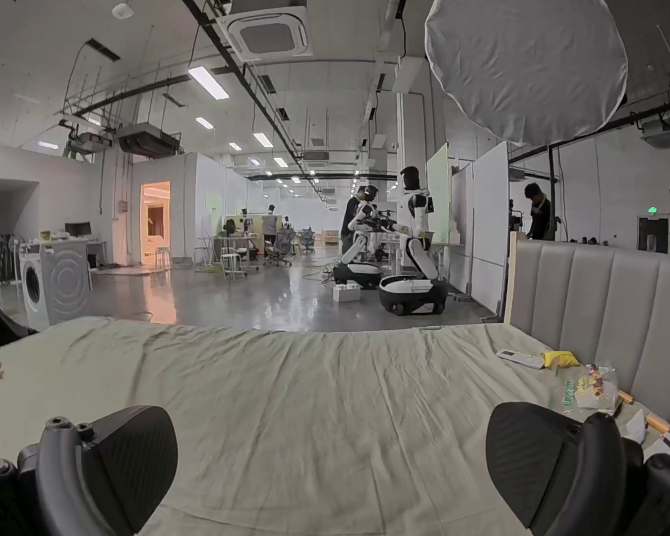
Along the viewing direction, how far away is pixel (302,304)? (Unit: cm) 345.6 cm
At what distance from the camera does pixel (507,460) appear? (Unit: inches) 2.7 in
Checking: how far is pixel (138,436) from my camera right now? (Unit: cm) 6.3 cm
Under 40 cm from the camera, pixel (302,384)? no
